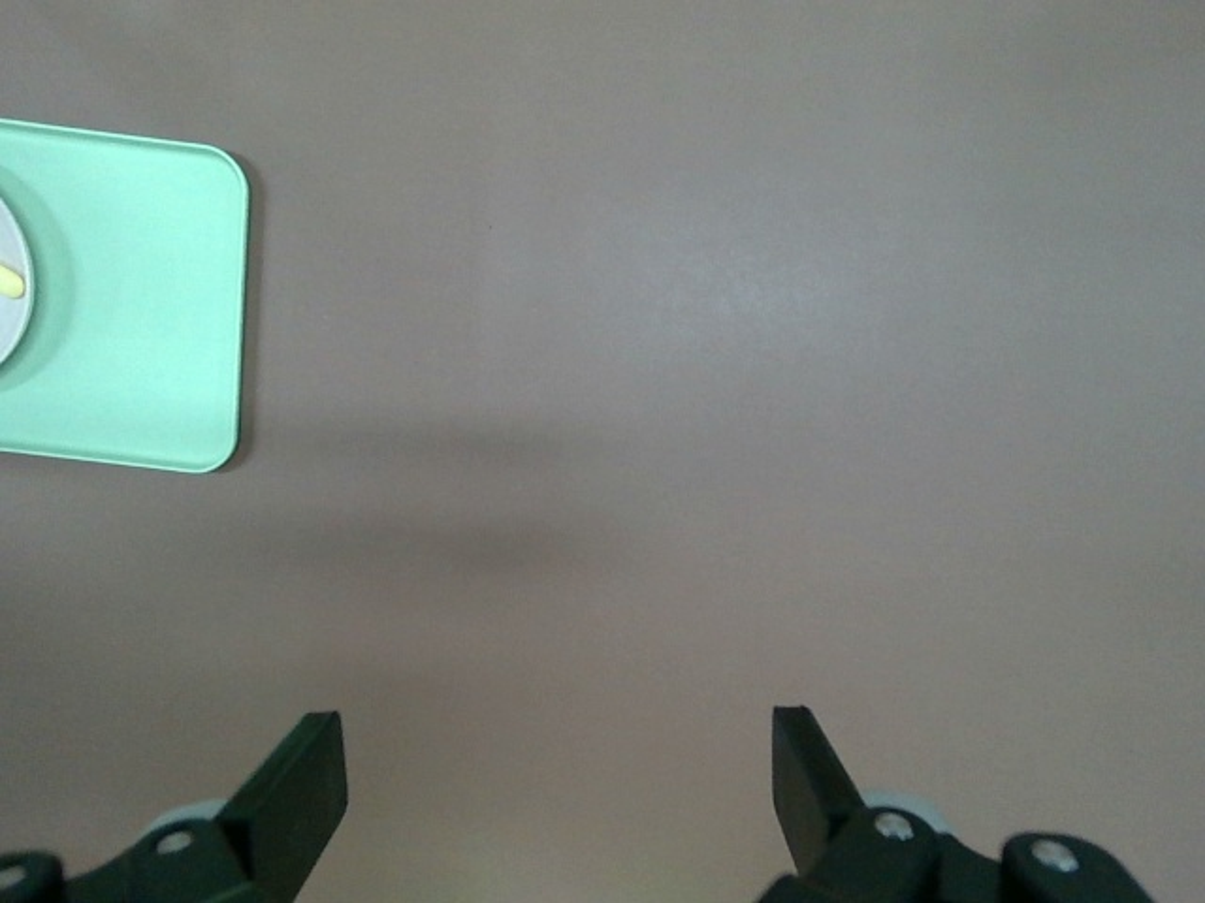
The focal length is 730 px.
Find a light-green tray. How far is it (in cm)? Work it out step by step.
Pixel: (123, 367)
Opposite edges: (110, 462), (126, 137)
Size in pixels = sqrt((126 - 110)^2 + (462 - 137)^2) = 325 px
True size ≈ 26.6 cm
Depth = focal length * true size / size in pixels = 730 * 26.6 / 325 = 59.7 cm
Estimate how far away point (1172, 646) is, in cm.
64.1
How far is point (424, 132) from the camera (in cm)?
58.0
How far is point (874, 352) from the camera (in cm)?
60.5
